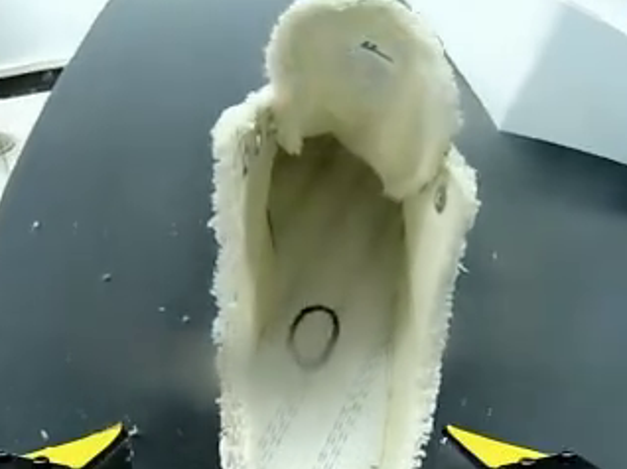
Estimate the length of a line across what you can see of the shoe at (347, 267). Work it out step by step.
Real size: about 7.9 cm
Edges: (215, 267), (460, 267)
Size in pixels = 460 - 215 = 245 px
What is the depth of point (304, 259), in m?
0.208
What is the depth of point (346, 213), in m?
0.222
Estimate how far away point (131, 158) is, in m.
0.245
